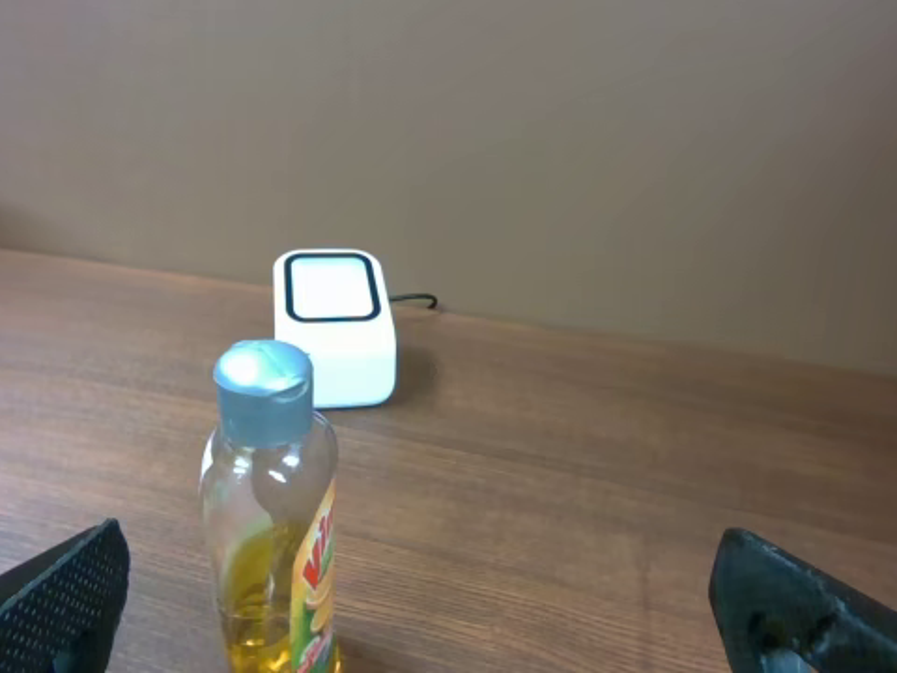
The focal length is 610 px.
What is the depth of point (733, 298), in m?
0.58
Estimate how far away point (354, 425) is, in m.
0.45
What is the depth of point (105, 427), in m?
0.42
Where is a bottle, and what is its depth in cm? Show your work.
Position in the image: (273, 449)
Opposite edges: (203, 508), (331, 505)
Span in the image = sqrt((331 - 203)^2 + (508 - 505)^2) = 128 px
True span ≈ 4.3 cm
Depth = focal length * true span / span in the image = 610 * 4.3 / 128 = 20.5 cm
